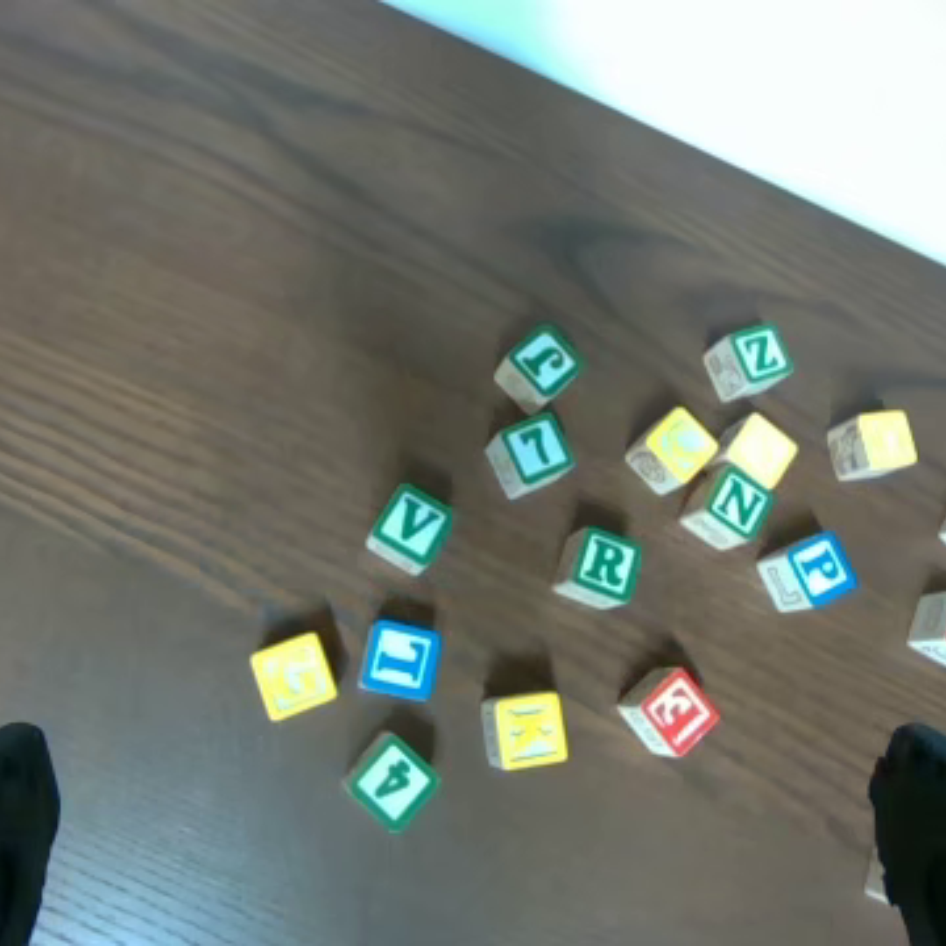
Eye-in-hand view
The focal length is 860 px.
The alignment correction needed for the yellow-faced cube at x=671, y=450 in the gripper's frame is 4 in to the right and 4 in down.
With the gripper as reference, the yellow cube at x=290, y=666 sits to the left.
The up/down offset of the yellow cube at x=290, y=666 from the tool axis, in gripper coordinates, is 7 in down.
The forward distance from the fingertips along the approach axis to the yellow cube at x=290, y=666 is 9 in.
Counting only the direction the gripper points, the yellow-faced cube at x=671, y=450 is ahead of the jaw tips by 13 in.
